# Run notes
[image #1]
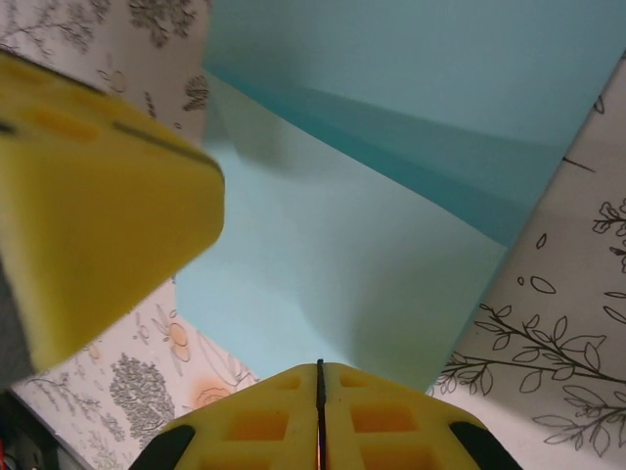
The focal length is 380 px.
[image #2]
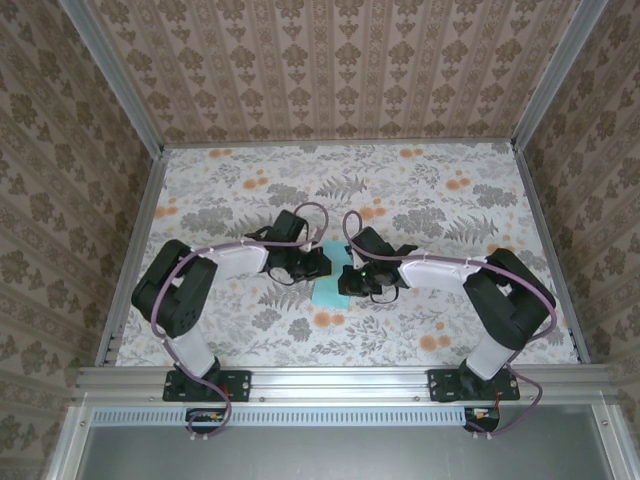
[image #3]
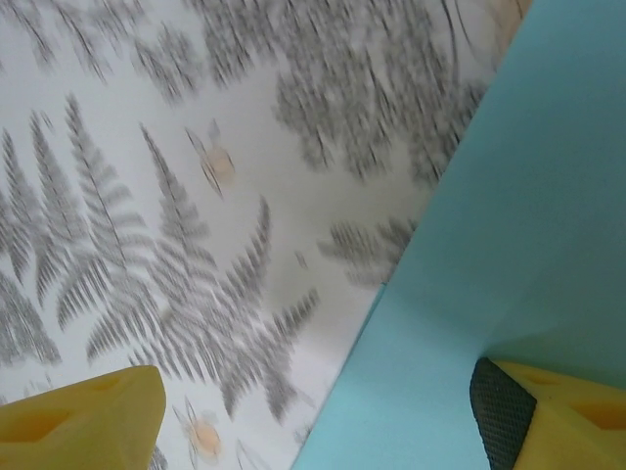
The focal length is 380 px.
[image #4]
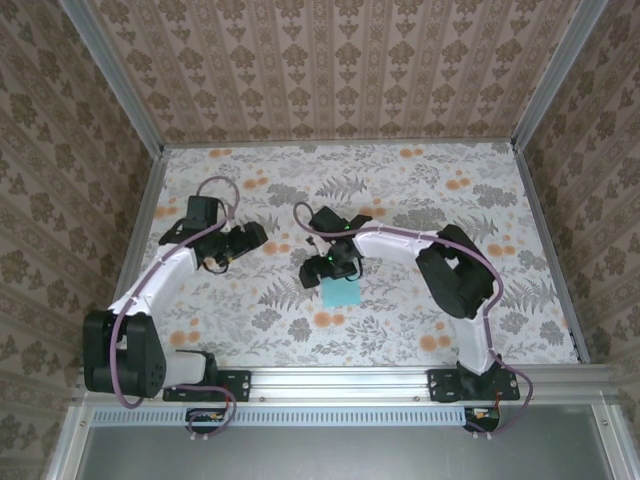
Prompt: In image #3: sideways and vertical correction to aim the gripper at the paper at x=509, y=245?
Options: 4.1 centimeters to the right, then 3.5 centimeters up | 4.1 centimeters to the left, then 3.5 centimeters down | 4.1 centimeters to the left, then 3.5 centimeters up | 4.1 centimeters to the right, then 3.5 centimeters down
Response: 4.1 centimeters to the right, then 3.5 centimeters up

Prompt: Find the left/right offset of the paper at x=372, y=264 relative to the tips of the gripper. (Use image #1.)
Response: 1.4 centimeters to the right

